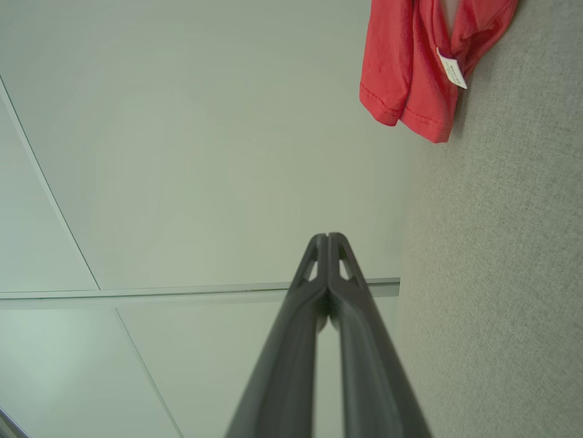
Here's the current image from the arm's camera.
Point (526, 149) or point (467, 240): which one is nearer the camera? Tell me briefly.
In the depth comparison of point (526, 149) and point (467, 240), the closer one is point (526, 149).
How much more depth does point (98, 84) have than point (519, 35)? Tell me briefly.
The difference in camera distance, point (98, 84) minus point (519, 35), is 36.0 cm.
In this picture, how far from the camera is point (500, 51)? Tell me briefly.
The depth of point (500, 51) is 16.1 cm.
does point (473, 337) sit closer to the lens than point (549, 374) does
no
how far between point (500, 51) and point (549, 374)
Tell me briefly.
Point (500, 51) and point (549, 374) are 18.5 cm apart.
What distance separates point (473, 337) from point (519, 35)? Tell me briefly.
Between point (473, 337) and point (519, 35), the distance is 20.3 cm.
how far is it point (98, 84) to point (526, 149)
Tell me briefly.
The distance from point (98, 84) to point (526, 149) is 59.6 cm.
